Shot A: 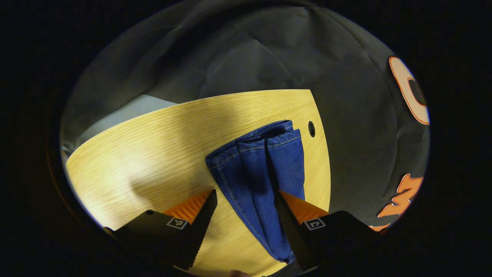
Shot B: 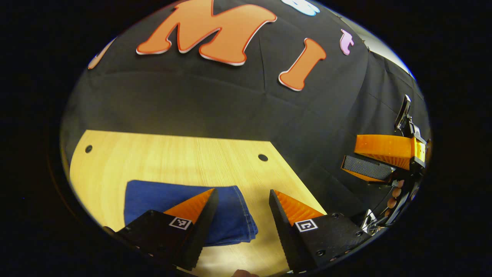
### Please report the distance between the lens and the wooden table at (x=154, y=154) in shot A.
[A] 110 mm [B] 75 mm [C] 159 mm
A

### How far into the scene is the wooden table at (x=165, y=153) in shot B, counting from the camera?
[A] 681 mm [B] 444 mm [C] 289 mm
B

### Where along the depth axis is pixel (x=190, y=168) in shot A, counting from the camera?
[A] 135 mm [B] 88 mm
A

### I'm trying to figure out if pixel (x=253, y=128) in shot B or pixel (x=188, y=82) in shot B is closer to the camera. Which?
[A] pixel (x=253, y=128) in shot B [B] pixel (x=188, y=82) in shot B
B

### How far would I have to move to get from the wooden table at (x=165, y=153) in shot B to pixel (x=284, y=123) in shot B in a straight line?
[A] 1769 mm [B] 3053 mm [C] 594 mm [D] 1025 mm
C

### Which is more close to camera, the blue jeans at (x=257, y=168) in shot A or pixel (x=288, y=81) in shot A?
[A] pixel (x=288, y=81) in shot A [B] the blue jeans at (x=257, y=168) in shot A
B

